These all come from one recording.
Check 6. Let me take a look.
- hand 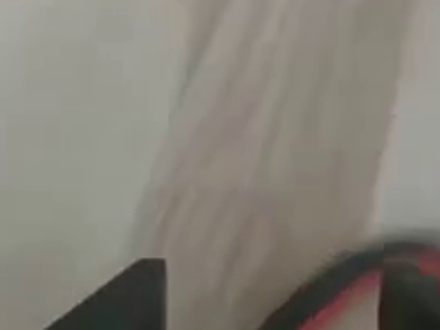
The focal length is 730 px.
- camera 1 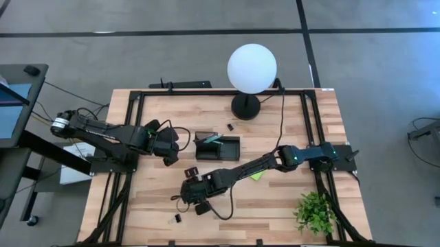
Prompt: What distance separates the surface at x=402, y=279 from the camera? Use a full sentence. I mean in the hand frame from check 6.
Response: The distance between the lens and the surface at x=402, y=279 is 9.9 centimetres.

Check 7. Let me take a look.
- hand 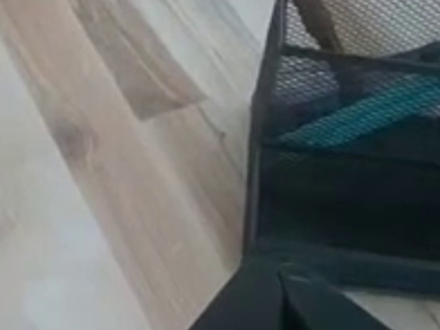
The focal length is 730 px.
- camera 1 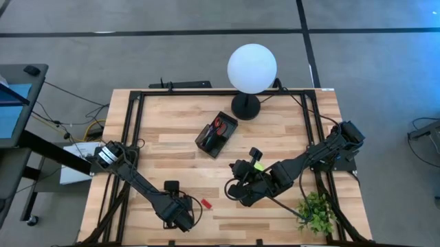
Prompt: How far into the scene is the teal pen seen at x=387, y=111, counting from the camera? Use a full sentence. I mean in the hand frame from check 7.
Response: The depth at the teal pen seen at x=387, y=111 is 32.0 centimetres.

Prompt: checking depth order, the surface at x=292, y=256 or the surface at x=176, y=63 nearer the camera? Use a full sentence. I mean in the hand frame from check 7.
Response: From the camera's viewpoint, the closer of the surface at x=292, y=256 and the surface at x=176, y=63 is the surface at x=292, y=256.

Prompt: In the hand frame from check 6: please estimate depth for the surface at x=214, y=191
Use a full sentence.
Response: The range from the camera to the surface at x=214, y=191 is 14.8 centimetres.

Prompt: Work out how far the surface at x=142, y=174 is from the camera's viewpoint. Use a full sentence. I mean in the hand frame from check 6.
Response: The depth of the surface at x=142, y=174 is 14.5 centimetres.

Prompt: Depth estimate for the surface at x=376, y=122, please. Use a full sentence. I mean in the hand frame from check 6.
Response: The camera sees the surface at x=376, y=122 at a depth of 16.0 centimetres.

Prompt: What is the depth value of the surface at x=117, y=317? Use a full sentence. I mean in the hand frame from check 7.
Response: The surface at x=117, y=317 has a depth from the camera of 30.9 centimetres.

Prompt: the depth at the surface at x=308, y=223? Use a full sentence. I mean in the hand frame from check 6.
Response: The depth at the surface at x=308, y=223 is 15.2 centimetres.

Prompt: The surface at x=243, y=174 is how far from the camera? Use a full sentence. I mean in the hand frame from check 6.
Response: Relative to the camera, the surface at x=243, y=174 sits at a depth of 15.0 centimetres.

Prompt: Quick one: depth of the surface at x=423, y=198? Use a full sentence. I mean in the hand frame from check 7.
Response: Seen from the camera, the surface at x=423, y=198 lies at a depth of 35.9 centimetres.

